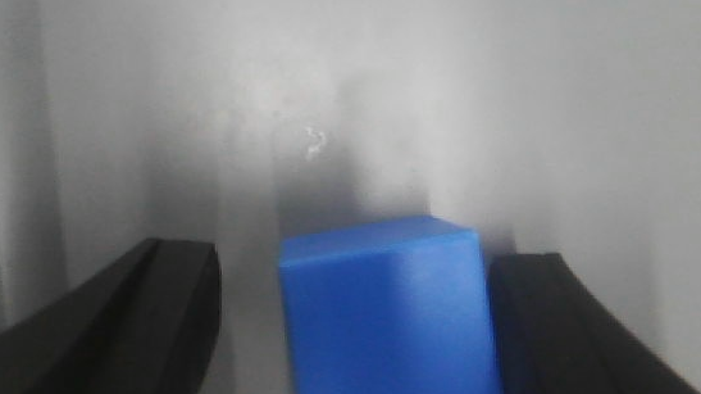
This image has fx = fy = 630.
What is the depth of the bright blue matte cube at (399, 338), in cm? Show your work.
Physical span ≈ 3.4 cm
Endpoints: (291, 355), (490, 325)
Apparent span = sqrt((490 - 291)^2 + (355 - 325)^2) = 201 px
Depth = focal length * physical span / apparent span = 630 * 3.4 / 201 = 10.7 cm
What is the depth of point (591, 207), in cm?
14.8
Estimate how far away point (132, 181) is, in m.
0.14
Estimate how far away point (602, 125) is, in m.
0.15
